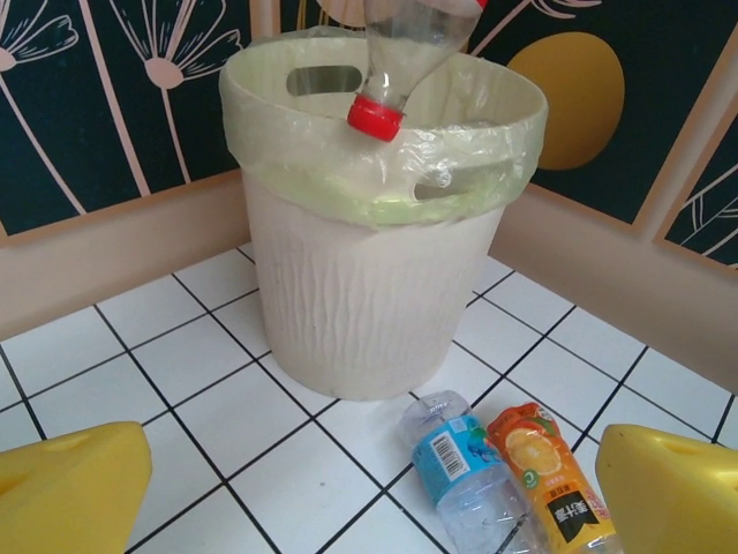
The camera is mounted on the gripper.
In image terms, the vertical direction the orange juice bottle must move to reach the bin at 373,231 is up.
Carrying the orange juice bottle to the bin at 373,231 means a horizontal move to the left in the frame.
